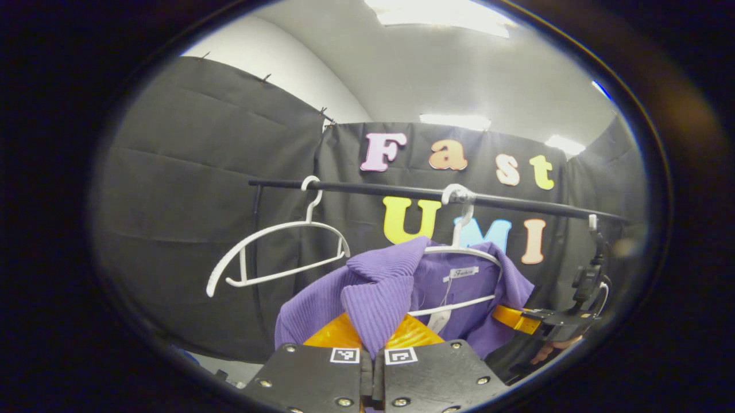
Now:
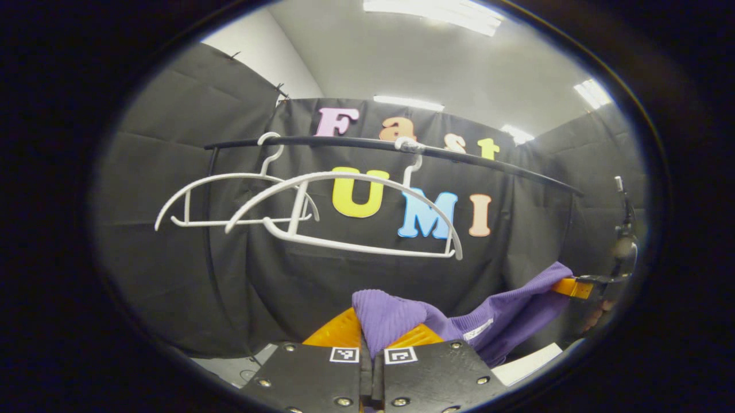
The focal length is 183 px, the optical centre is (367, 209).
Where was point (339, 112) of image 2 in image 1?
[386, 137]
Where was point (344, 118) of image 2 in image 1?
[392, 144]
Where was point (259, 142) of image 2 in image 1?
[303, 187]
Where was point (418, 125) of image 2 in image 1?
[468, 147]
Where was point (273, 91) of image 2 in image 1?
[317, 116]
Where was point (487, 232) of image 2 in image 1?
[540, 258]
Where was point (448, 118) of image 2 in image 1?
[497, 136]
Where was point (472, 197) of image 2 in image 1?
[526, 223]
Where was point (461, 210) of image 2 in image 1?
[515, 237]
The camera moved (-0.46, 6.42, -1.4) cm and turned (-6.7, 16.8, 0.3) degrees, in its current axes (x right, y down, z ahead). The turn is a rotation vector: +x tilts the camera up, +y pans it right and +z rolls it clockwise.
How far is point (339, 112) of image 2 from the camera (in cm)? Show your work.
In image 1: (386, 137)
Lens distortion: too large to triangulate
Depth by eye ≈ 107.8 cm
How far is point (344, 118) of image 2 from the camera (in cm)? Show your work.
In image 1: (392, 144)
Lens distortion: too large to triangulate
Depth by eye ≈ 107.4 cm
